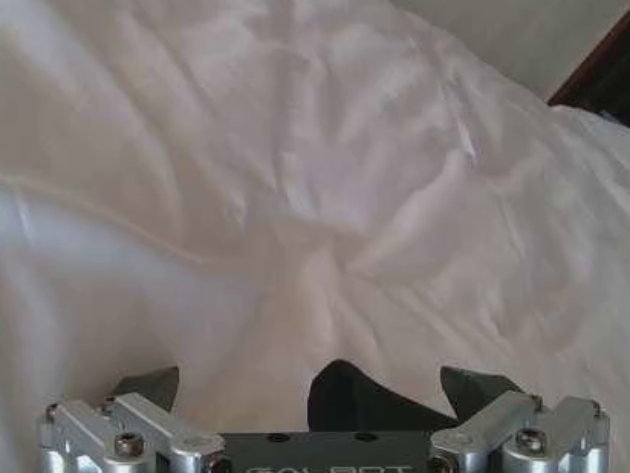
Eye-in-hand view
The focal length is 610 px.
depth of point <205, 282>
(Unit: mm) 233 millimetres.
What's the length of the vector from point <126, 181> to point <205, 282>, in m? 0.054 metres.
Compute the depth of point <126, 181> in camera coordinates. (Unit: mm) 242 millimetres.
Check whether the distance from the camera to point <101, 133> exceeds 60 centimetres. No.
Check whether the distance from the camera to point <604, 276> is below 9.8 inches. No.
